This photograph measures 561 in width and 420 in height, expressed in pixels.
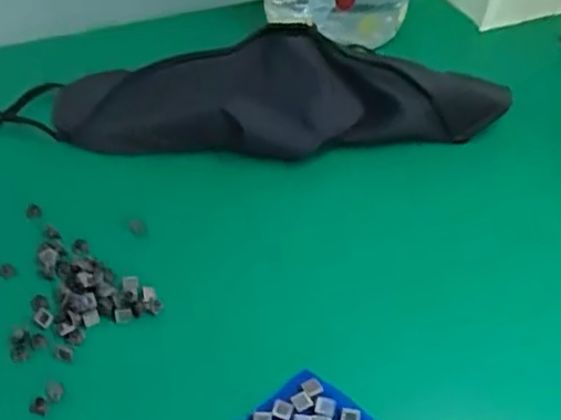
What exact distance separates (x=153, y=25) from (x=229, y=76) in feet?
0.354

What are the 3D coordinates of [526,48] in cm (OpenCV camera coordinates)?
(14.3, -9.3, 42.4)

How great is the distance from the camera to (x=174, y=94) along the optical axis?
1.040 feet

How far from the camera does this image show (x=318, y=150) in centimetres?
33.0

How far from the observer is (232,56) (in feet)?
1.095

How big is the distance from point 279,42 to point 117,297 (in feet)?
0.508

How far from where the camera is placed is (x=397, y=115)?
0.324m

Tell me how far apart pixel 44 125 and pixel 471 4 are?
0.255 m

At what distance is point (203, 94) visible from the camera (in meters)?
0.318

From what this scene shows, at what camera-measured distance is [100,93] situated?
32.9 centimetres

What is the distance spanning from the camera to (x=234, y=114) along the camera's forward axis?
1.054 feet

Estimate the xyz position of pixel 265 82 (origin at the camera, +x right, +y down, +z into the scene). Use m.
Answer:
(-0.009, -0.059, 0.331)

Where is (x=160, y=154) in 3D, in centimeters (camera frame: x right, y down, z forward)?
(-5.8, -2.6, 32.2)

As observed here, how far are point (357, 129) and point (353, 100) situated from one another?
0.063ft

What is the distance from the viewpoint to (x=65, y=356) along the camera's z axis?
23.8cm

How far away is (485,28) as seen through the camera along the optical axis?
16.61 inches
